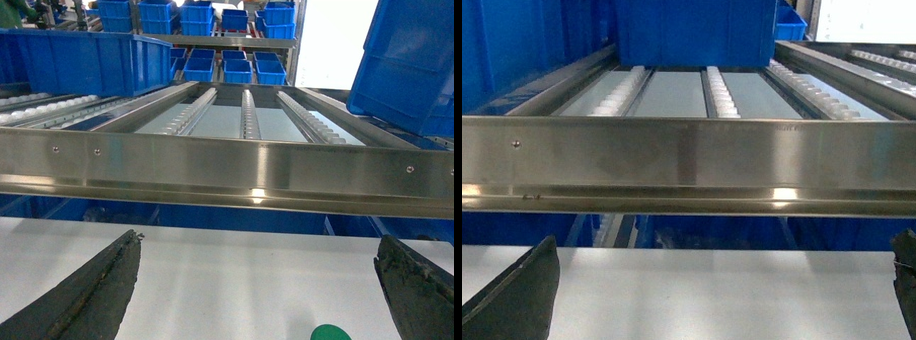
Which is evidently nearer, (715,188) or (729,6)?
(715,188)

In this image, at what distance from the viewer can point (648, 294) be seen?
416mm

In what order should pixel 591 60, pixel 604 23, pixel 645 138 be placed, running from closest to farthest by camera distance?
pixel 645 138 → pixel 591 60 → pixel 604 23

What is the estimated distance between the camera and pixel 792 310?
40.1cm

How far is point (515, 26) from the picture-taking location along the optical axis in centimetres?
55.0

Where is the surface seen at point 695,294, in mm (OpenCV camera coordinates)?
(7, 126, 417)

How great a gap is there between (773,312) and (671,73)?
0.60 m

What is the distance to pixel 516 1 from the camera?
55.0 cm

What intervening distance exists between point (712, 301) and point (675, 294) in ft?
0.13

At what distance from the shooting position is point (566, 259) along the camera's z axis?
457 millimetres

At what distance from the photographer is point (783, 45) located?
3.601 feet

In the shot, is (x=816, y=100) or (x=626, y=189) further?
(x=816, y=100)

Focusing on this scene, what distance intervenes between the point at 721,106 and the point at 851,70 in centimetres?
29.8

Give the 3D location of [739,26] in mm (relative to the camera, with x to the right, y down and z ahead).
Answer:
(100, -287, 816)

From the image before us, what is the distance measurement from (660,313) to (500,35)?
388mm

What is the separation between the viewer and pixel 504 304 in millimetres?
77

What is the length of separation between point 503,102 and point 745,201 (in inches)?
10.27

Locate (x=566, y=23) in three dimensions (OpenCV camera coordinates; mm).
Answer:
(-230, -279, 768)

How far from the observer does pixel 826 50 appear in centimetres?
125.0

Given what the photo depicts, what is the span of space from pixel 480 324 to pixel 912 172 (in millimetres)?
393

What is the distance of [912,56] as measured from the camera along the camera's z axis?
115.7 centimetres

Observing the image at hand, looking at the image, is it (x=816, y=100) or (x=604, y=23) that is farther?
(x=604, y=23)

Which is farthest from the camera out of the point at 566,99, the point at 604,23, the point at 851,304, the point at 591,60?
the point at 604,23
